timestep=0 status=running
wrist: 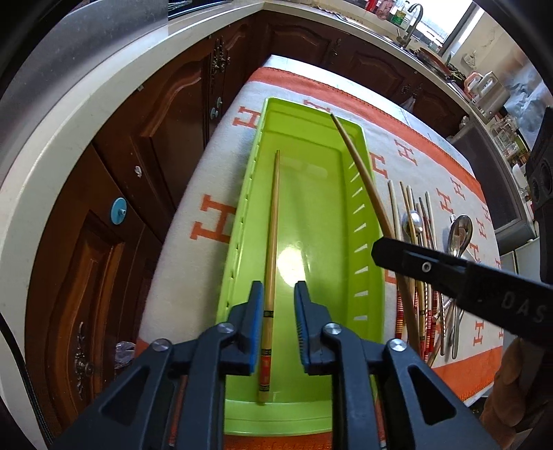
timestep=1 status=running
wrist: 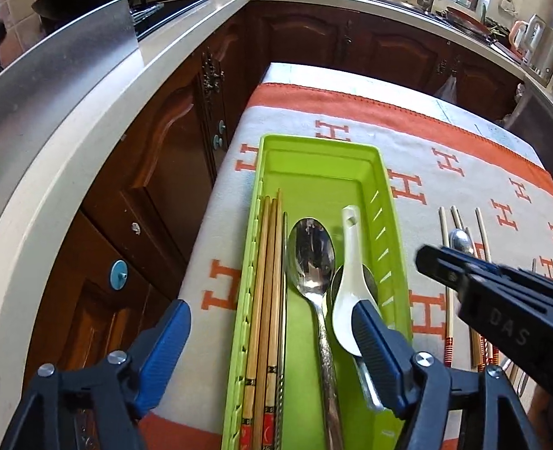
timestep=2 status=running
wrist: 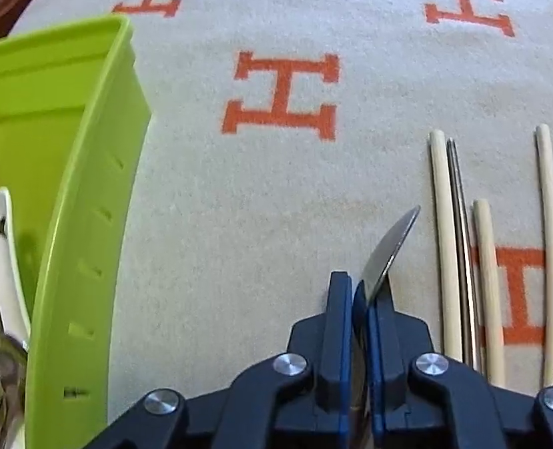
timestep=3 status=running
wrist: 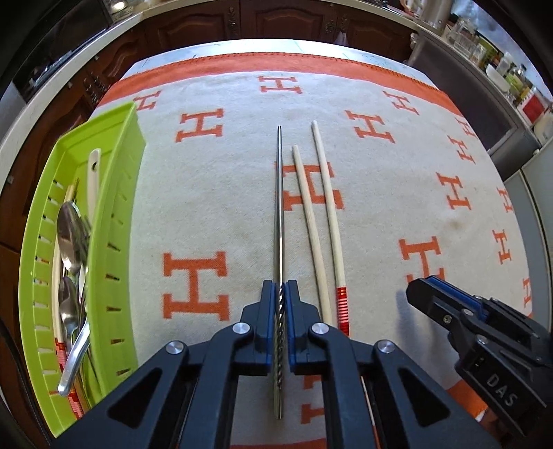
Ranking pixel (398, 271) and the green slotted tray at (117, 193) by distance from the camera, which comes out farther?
pixel (398, 271)
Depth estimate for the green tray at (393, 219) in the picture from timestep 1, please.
approximately 8.0 inches
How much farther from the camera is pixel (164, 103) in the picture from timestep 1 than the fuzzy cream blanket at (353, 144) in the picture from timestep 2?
7.5 inches
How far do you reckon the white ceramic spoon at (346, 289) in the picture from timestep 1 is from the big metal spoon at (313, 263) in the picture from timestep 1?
approximately 1.3 inches
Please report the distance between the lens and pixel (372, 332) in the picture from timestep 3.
approximately 4.8 inches
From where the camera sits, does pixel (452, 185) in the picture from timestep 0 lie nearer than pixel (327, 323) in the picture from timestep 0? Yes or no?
no
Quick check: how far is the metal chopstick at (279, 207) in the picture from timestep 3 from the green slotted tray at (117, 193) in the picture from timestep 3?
approximately 4.7 inches
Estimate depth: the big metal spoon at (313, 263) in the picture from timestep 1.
approximately 8.0 inches
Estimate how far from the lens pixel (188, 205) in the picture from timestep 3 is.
approximately 5.8 inches
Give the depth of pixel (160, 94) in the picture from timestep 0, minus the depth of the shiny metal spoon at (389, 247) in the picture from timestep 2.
4.3 inches
